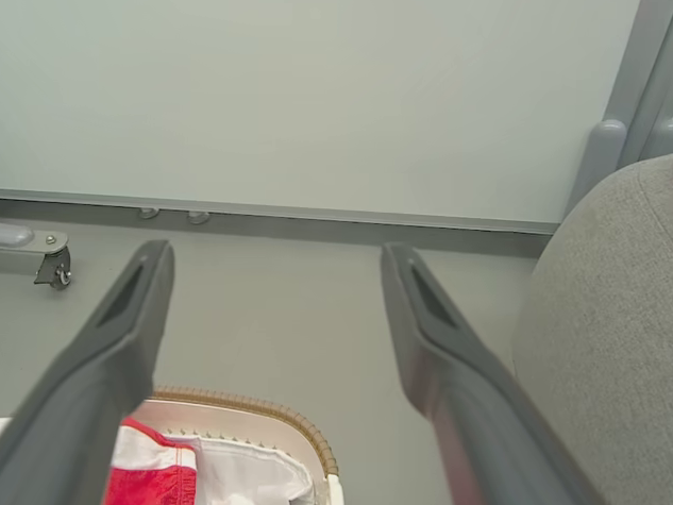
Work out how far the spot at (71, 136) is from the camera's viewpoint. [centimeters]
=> 73.5
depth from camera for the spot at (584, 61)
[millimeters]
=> 618
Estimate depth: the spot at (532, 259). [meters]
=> 0.811
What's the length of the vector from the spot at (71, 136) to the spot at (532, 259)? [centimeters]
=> 70.7
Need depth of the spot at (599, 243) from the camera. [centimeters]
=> 40.0
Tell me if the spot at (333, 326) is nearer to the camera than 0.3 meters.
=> No
